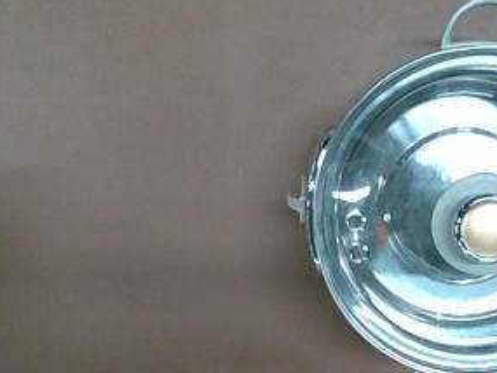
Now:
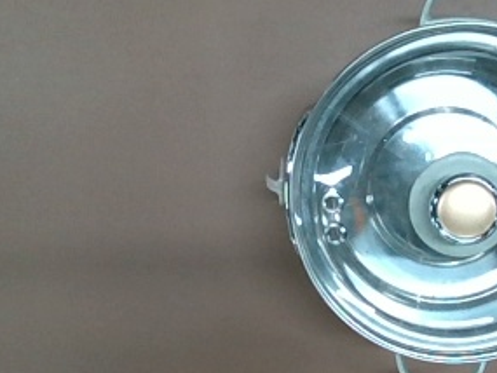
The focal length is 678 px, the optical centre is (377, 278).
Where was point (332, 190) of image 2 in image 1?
[355, 209]
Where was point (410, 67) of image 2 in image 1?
[432, 88]
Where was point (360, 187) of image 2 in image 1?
[378, 206]
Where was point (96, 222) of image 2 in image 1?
[115, 239]
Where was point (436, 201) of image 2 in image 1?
[460, 221]
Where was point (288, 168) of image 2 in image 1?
[310, 187]
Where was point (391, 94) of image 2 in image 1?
[410, 115]
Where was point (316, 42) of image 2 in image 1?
[334, 63]
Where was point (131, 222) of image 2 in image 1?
[149, 239]
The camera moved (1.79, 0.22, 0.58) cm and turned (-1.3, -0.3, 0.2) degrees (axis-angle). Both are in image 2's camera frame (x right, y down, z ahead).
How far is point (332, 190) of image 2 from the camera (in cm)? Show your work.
Match in image 1: (355, 209)
Lens distortion: small
Without the rotation = (355, 209) rotated by (1.3, 0.3, -0.2) degrees = (358, 194)
Disparity in x = 358 − 332 = 26 px
Pixels from centre = 358 − 377 = -19 px
Depth = (focal length × move right − pixels from centre × move ahead) / disparity = (678 × 1.79 − (-19) × 0.58) / 26 = (1213.62 − (-11.02)) / 26 = 1224.64 / 26 = 47.1 cm
